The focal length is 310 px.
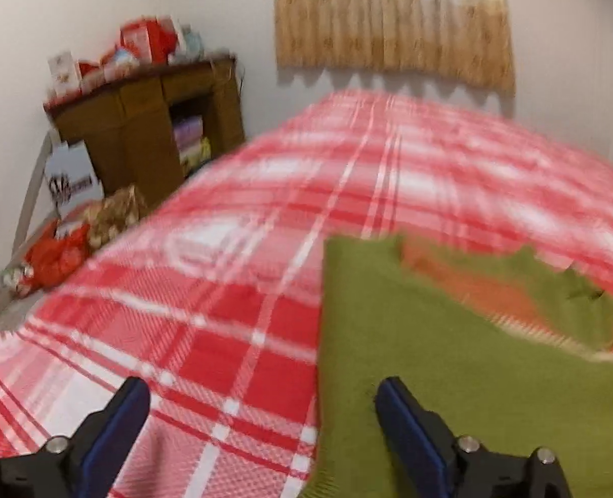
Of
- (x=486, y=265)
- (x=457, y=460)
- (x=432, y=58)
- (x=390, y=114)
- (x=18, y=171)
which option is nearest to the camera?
(x=457, y=460)

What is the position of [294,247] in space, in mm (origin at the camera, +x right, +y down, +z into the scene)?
(-9, -1, 224)

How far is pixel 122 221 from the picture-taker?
3.815ft

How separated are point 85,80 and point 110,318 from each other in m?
1.621

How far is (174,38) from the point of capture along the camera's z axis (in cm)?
156.1

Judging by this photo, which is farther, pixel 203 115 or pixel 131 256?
pixel 203 115

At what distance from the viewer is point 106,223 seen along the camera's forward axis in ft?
3.698

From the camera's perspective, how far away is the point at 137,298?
0.180 metres

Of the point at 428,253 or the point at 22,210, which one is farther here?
the point at 22,210

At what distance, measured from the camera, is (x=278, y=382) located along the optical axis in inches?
5.28

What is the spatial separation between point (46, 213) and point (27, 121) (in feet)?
1.691

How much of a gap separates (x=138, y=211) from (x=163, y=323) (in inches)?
48.50

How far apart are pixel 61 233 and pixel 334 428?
158.1cm

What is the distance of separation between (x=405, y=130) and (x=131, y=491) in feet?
2.110

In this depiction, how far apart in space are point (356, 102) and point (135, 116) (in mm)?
928

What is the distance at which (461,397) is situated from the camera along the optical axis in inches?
4.56

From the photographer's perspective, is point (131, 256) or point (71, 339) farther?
point (131, 256)

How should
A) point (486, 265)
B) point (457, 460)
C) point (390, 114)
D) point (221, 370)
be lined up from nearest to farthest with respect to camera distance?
point (457, 460), point (221, 370), point (486, 265), point (390, 114)

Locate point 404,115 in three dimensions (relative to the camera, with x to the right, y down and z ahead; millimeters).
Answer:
(253, -341, 712)

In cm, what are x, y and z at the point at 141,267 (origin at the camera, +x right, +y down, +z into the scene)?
(-12.3, 1.1, 20.9)

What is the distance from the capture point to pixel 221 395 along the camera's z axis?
0.415 ft

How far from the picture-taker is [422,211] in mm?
280

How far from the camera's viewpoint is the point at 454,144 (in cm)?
51.2
